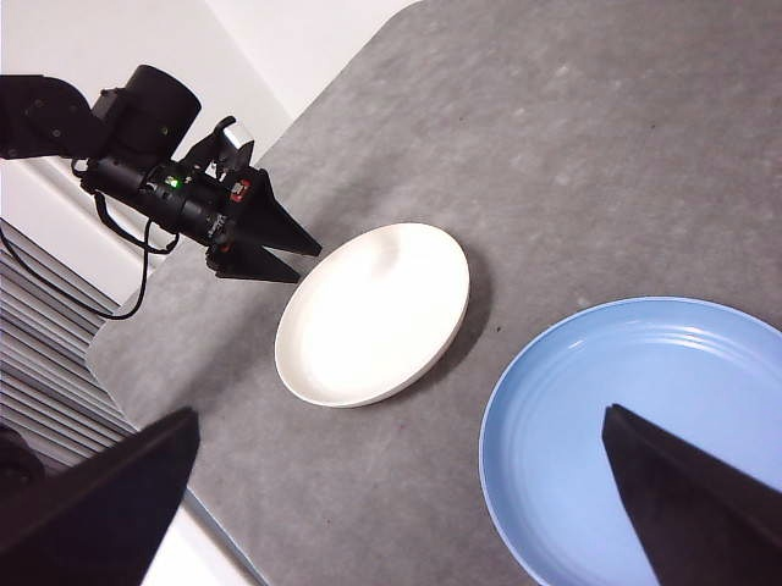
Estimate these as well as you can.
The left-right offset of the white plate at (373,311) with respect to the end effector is 2.6 cm to the left.
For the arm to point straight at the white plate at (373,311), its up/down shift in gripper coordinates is 13.2 cm down.
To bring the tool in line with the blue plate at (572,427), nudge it right.
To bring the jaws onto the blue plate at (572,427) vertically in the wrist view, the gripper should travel 13.9 cm down.
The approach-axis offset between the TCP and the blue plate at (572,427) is 19.6 cm.
